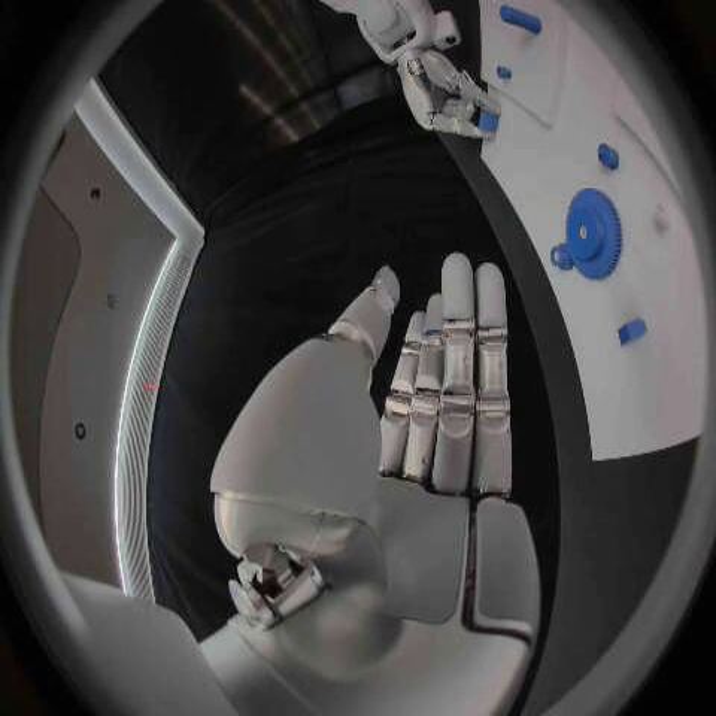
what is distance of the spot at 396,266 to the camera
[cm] about 73.6 centimetres
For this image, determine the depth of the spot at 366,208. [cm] about 89.4 centimetres
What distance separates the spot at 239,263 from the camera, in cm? about 105.2 centimetres
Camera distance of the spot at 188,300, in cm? about 112.3 centimetres
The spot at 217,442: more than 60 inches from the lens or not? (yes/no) no
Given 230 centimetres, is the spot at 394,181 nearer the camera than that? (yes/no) yes
